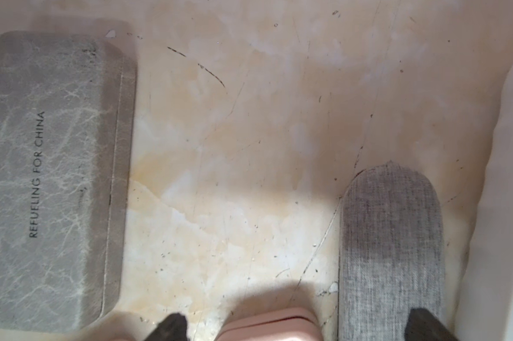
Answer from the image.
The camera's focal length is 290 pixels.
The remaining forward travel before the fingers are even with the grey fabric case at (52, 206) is 7.8 cm.
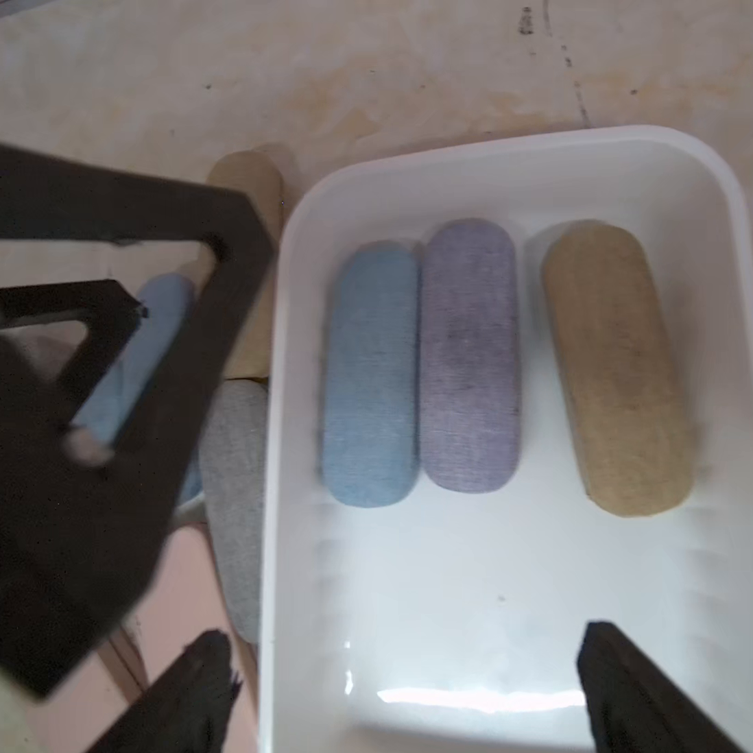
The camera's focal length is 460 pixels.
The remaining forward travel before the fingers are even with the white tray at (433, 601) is 15.2 cm.
